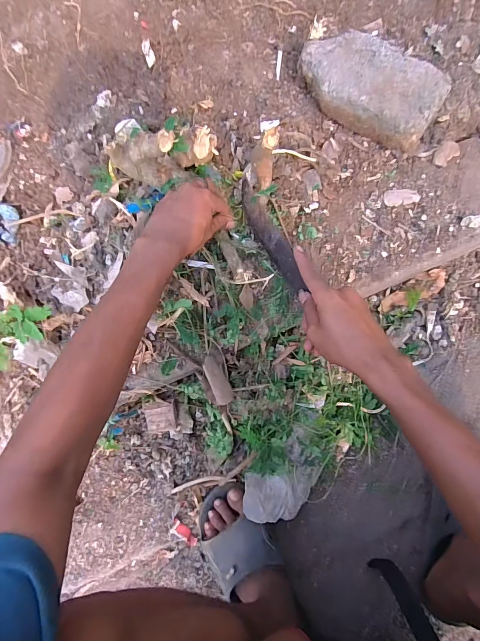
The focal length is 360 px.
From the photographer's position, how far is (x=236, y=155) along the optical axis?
526mm

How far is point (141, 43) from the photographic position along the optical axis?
1.997ft

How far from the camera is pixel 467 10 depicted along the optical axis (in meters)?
0.591

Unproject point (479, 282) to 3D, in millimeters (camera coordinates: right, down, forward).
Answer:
(412, -65, 610)

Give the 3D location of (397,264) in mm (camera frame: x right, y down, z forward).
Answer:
(230, -81, 517)

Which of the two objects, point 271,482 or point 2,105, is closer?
point 271,482

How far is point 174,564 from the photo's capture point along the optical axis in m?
0.581

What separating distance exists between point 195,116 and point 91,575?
0.764 m

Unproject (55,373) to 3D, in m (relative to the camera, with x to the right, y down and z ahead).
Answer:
(-0.154, 0.045, 0.296)

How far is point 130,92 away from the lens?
0.590 metres

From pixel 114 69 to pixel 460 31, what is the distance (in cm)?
57.4

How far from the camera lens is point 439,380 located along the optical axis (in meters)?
0.586

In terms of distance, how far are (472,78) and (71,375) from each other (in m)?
0.712

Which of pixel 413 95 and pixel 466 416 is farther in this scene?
pixel 466 416

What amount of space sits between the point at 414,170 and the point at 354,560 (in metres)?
0.607

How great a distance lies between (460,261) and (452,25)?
0.383 meters

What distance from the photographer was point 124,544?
590 millimetres

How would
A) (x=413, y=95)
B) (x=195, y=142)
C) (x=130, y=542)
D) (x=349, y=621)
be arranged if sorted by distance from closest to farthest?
(x=195, y=142), (x=413, y=95), (x=349, y=621), (x=130, y=542)

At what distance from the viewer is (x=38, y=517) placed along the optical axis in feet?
0.795

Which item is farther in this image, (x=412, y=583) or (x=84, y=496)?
(x=84, y=496)

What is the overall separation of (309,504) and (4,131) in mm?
788

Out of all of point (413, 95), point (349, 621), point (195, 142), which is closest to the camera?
point (195, 142)

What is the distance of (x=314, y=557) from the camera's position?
564 millimetres
